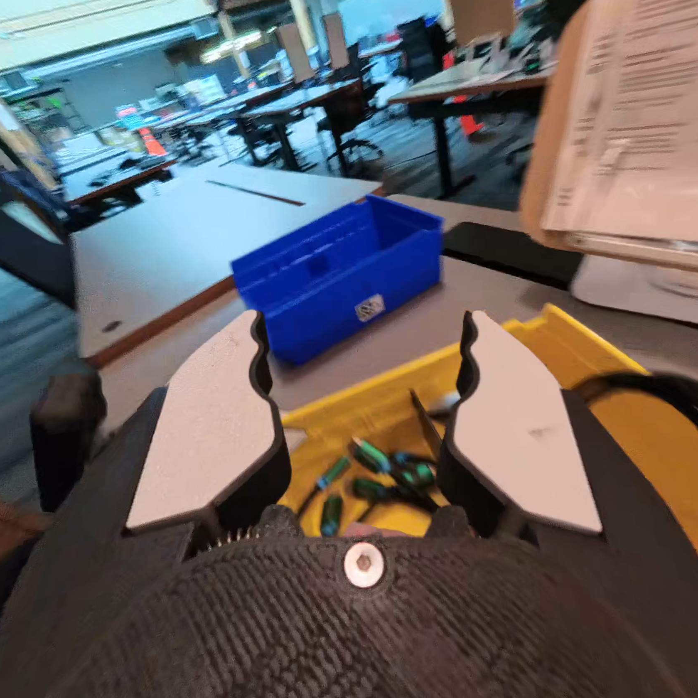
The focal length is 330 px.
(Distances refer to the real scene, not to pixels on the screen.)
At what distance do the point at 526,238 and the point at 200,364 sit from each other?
1.929ft

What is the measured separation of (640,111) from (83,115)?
7.038m

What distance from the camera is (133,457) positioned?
0.239 ft

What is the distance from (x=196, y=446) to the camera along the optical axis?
0.075 metres

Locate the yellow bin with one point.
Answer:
(371, 408)

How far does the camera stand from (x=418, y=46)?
3558 mm

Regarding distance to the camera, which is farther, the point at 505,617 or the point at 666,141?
the point at 666,141

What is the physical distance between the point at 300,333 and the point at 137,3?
7007 mm

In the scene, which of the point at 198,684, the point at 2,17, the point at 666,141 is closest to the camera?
the point at 198,684

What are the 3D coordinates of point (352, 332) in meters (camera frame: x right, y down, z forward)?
(0.007, -0.027, 0.490)

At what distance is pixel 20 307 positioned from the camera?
3361 millimetres

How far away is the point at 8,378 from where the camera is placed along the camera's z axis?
2.388 metres

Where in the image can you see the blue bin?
[340,274]

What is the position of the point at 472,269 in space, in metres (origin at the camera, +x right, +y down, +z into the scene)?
(0.200, -0.131, 0.523)

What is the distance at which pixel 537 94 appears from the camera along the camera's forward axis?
139.0 centimetres

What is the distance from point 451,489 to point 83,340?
2.682 ft

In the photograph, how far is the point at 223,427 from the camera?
0.258 feet

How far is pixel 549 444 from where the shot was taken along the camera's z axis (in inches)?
2.84

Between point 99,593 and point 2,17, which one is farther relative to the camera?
point 2,17
